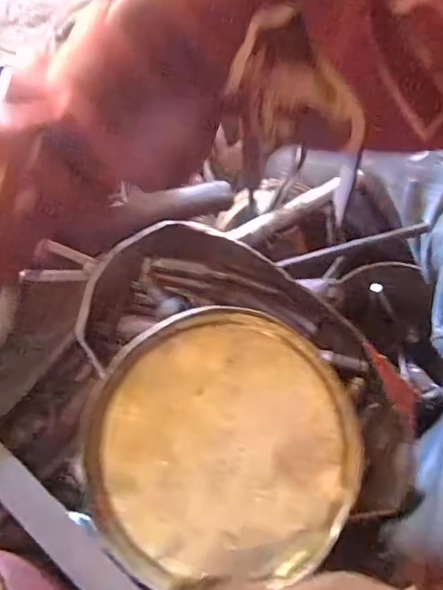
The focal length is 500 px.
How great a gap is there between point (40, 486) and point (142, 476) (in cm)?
9.9

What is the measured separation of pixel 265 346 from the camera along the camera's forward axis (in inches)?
14.75

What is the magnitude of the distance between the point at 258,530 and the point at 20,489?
19.0 centimetres

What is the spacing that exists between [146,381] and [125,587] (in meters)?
0.15

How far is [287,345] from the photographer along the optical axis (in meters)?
0.37

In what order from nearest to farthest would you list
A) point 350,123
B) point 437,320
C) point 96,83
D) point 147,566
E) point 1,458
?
point 96,83, point 350,123, point 147,566, point 1,458, point 437,320

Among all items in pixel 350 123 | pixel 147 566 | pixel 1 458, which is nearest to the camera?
pixel 350 123

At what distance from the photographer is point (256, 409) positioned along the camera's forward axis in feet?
1.21

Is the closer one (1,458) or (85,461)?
(85,461)

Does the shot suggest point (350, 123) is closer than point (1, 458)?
Yes

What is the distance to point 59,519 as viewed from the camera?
0.41 meters

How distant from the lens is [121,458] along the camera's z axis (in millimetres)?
371

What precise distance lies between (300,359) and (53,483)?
22.0cm

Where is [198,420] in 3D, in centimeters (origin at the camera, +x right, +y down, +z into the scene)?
(-1.5, 9.0, 37.2)

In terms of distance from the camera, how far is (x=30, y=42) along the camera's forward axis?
3.127ft

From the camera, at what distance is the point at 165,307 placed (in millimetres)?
395

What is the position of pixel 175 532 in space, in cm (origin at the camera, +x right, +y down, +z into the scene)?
(-3.0, 16.1, 35.7)

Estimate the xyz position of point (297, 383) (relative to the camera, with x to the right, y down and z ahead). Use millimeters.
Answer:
(56, 64, 367)

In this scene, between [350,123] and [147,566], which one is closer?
[350,123]

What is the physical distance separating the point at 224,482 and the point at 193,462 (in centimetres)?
2.6

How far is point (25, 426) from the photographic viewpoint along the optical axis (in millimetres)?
433

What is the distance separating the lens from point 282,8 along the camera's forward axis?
0.24m

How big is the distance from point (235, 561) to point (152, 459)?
0.285ft
